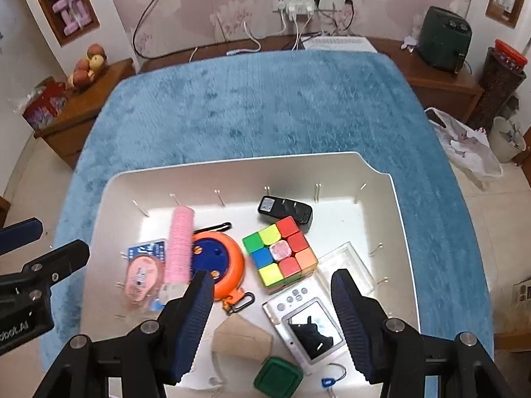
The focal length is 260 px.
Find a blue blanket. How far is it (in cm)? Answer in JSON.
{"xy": [275, 103], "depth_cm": 41.2}
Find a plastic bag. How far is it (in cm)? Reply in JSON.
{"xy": [467, 149], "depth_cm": 106.6}
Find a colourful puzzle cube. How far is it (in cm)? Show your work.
Location: (282, 255)
Edge pixels: (256, 266), (307, 241)
Size in pixels = sqrt((307 - 256)^2 + (266 - 241)^2) = 57 px
Physical size: about 5.3 cm
Depth = focal length * physical size / size in pixels = 260 * 5.3 / 57 = 24.2 cm
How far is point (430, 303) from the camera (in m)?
0.249
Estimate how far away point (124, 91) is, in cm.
48.6
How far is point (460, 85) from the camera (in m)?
0.892
